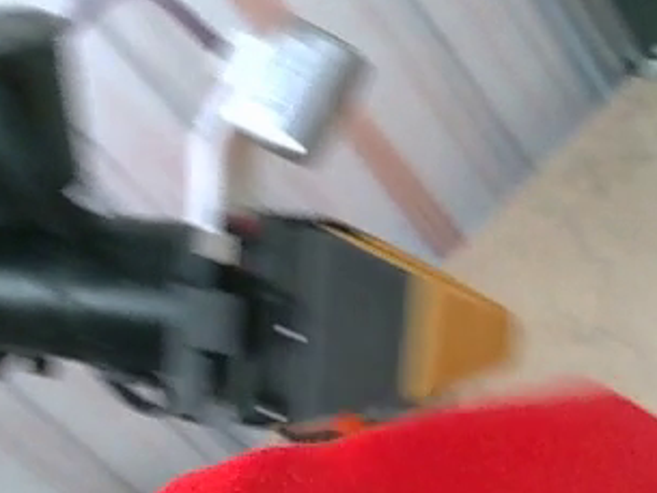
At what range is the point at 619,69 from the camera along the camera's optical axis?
891mm

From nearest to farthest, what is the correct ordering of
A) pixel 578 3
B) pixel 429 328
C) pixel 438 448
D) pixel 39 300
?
1. pixel 438 448
2. pixel 429 328
3. pixel 39 300
4. pixel 578 3

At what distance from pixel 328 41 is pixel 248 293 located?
0.086m

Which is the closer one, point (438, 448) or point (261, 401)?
point (438, 448)

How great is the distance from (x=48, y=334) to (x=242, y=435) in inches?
23.38

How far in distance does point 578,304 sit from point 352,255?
0.470 metres

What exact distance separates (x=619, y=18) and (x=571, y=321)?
36.0 centimetres

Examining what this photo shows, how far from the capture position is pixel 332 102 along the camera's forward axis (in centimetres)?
29.4

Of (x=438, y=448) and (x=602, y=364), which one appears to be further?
(x=602, y=364)

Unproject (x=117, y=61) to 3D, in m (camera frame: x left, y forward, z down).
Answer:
(0.183, 0.720, -0.160)

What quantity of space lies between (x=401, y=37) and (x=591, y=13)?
0.634 ft

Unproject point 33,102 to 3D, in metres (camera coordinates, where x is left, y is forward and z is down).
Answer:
(0.095, 0.264, -0.046)

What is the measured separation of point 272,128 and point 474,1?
2.007ft

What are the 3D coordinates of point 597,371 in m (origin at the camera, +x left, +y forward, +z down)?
(-0.187, 0.619, 0.088)

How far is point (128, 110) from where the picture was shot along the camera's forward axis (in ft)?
2.409

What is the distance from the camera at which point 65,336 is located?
287mm

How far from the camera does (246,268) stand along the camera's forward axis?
26.9 cm

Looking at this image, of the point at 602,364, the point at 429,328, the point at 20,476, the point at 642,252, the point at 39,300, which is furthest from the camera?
the point at 20,476

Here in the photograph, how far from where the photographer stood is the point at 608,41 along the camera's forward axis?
2.877ft

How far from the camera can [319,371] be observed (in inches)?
9.85

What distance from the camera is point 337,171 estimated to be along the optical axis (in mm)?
828

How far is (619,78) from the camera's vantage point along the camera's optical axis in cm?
89.4

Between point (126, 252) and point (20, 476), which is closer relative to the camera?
point (126, 252)
